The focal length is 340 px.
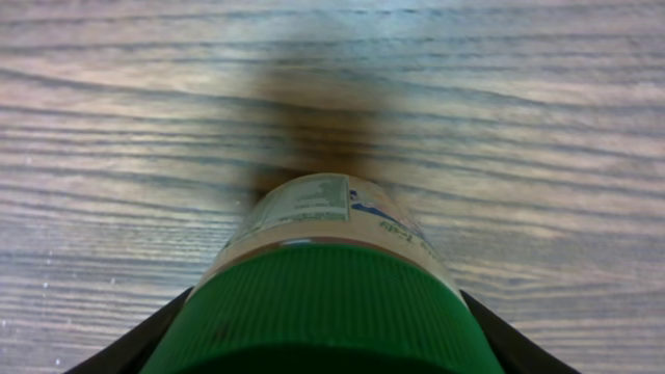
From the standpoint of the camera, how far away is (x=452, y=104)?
11.3 centimetres

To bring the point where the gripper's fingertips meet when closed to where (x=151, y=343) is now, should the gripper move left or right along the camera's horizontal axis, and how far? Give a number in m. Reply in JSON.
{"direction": "left", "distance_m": 0.034}

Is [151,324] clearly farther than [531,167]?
No

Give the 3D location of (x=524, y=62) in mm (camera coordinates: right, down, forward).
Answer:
(63, -40, 109)

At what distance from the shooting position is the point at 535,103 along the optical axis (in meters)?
0.112

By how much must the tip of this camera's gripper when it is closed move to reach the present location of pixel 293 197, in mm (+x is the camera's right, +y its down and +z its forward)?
(-10, -31, 2)

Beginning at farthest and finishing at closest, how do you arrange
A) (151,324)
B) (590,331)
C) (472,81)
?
1. (590,331)
2. (472,81)
3. (151,324)

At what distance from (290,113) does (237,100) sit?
1.8 cm

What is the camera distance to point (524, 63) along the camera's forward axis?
0.358ft

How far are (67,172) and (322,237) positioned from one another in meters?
0.107

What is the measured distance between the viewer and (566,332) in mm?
134

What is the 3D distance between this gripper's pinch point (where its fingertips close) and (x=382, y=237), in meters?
0.031

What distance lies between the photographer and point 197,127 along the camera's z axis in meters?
0.117

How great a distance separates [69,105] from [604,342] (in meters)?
0.221

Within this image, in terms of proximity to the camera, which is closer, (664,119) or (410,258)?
(410,258)

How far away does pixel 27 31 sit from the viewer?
110 millimetres

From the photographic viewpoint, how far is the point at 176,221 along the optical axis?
126mm

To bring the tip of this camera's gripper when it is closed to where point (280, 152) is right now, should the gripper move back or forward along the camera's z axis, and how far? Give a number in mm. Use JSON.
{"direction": "forward", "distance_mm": 23}

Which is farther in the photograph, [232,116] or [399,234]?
[232,116]

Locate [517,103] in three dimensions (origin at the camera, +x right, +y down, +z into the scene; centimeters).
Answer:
(6.3, -2.8, 11.2)

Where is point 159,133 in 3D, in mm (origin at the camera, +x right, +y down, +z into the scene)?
(-60, -18, 117)

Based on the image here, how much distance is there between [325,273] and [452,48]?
0.281ft

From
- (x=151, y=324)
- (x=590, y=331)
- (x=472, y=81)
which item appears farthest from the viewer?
(x=590, y=331)

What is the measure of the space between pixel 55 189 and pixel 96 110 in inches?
1.38

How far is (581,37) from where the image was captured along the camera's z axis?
107 mm

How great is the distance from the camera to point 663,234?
12.2 cm
